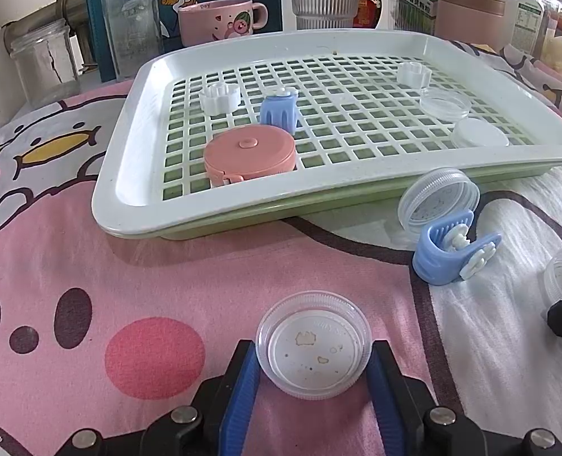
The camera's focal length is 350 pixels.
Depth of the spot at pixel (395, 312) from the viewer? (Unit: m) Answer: approx. 0.136 m
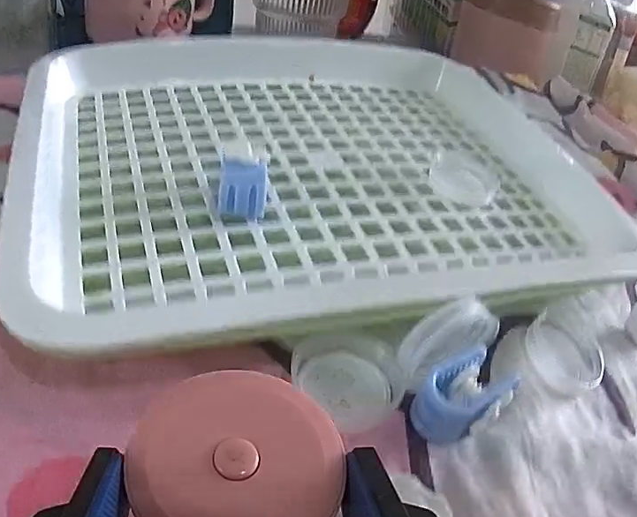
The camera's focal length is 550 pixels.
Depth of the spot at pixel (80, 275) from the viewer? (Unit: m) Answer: approx. 0.203 m
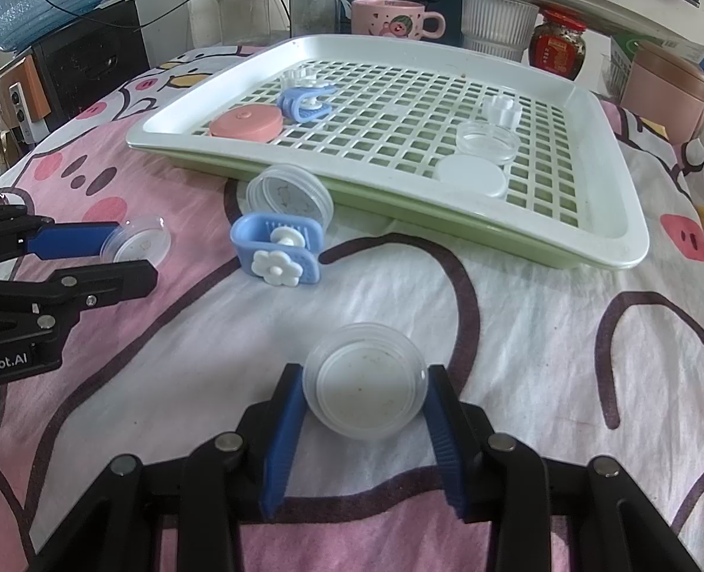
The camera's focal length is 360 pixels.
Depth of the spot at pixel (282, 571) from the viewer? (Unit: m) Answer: approx. 0.078 m
